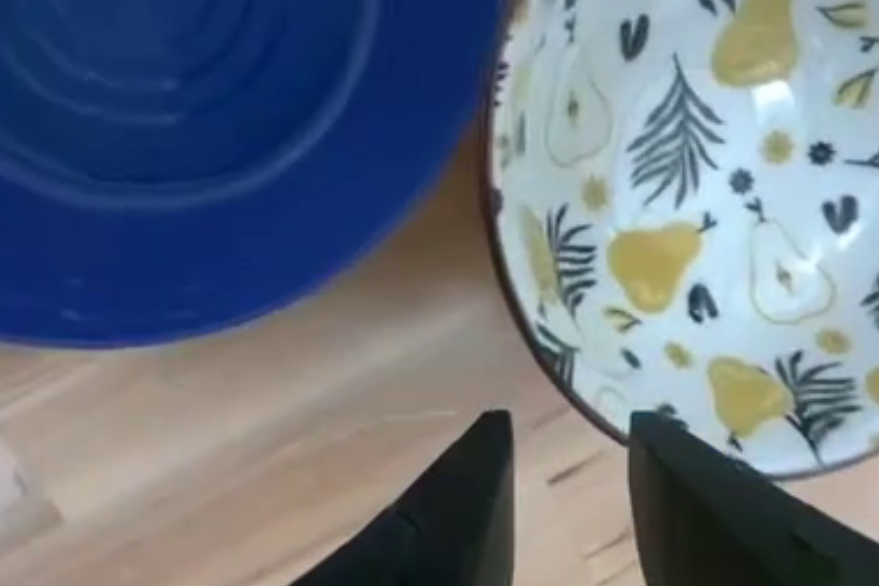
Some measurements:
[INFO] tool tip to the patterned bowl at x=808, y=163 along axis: 73 millimetres
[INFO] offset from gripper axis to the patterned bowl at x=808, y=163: 60 millimetres right, then 27 millimetres up
